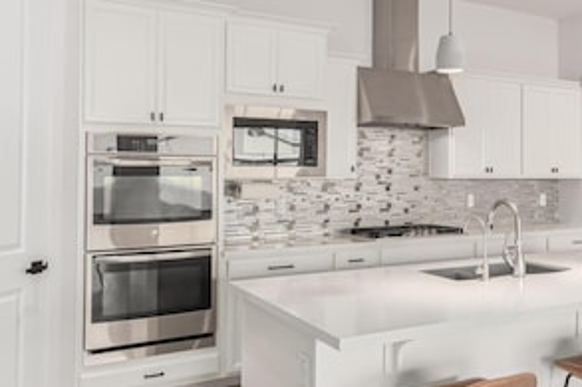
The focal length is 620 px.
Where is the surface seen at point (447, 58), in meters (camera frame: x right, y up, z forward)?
(0.76, 0.65, 2.89)

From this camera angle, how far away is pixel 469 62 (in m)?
5.56

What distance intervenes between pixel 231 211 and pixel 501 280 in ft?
7.46

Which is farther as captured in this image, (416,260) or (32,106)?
(416,260)

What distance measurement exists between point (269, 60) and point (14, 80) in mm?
1584

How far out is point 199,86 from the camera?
3929mm

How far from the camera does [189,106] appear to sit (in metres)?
3.91

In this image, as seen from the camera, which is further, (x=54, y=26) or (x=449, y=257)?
(x=449, y=257)

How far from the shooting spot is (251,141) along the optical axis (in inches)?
169

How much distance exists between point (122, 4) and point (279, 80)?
3.49 ft

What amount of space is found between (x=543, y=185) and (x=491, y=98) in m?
1.31

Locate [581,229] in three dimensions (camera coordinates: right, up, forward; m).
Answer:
(2.55, -0.32, 5.13)

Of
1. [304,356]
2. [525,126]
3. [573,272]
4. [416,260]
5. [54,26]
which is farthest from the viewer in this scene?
[525,126]

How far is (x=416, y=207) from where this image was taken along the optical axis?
520 cm

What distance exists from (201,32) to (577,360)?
2.83m

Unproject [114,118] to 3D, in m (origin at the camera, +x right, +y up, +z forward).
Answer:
(-0.97, 0.43, 3.70)

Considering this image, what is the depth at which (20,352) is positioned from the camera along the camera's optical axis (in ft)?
10.5

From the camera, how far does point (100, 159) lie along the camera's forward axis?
3.65 metres

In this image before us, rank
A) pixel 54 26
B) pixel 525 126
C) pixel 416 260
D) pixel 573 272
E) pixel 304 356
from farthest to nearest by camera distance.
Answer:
pixel 525 126, pixel 416 260, pixel 54 26, pixel 573 272, pixel 304 356

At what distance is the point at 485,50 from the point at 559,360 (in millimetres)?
3842

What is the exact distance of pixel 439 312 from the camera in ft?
6.79

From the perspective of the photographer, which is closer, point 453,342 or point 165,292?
point 453,342

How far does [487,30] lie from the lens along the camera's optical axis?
18.3 feet
